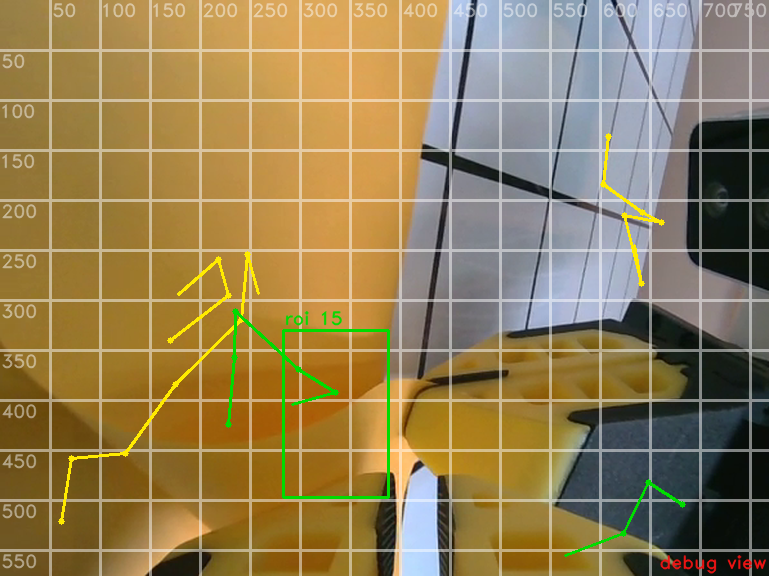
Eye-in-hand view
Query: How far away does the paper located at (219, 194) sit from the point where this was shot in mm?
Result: 85 millimetres.
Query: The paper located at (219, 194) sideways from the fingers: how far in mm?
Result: Left by 33 millimetres.
